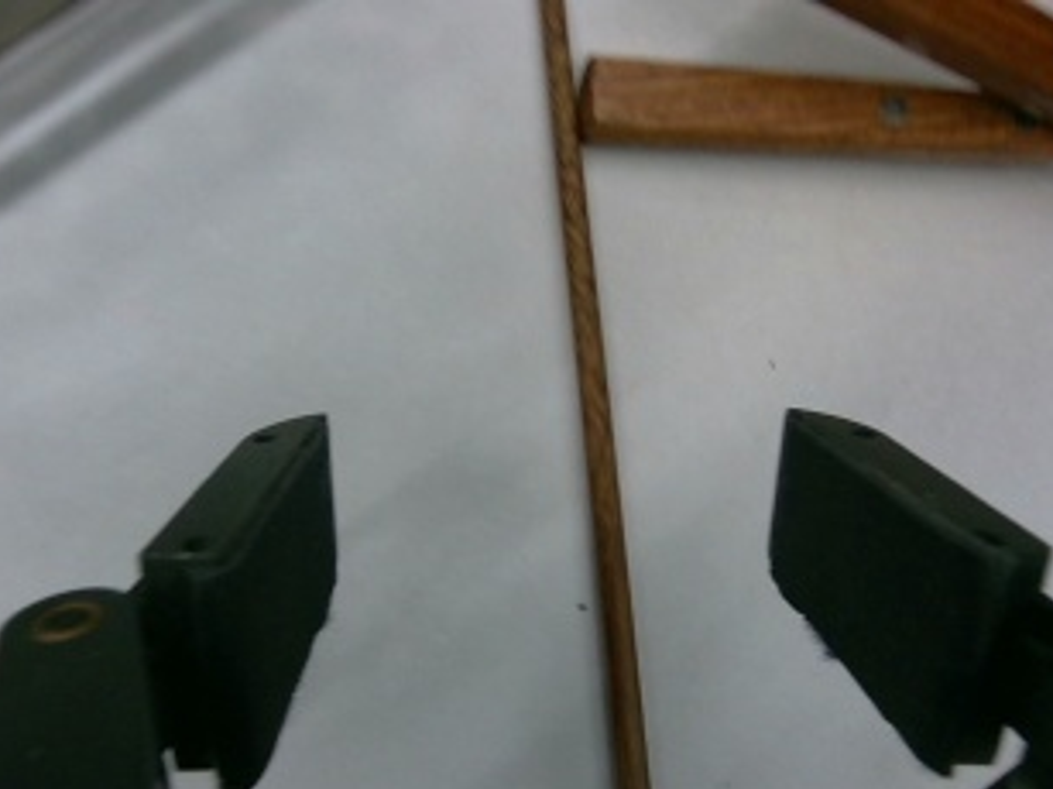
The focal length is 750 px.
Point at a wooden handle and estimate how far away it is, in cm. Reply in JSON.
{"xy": [656, 104], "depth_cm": 14.5}
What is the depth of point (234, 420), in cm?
14.8
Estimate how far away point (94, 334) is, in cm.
14.6
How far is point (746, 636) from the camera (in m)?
0.154
